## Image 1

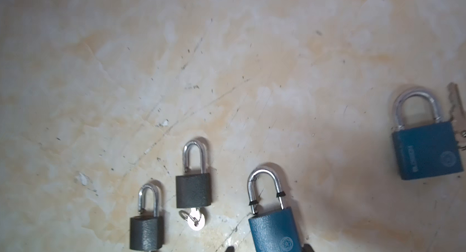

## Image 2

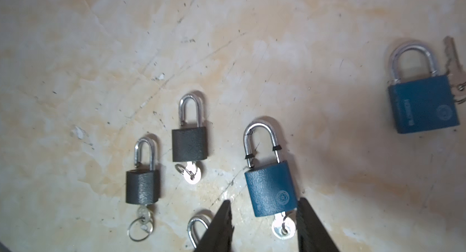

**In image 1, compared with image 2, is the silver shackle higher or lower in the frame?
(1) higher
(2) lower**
(2)

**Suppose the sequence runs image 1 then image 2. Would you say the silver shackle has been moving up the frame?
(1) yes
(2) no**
(1)

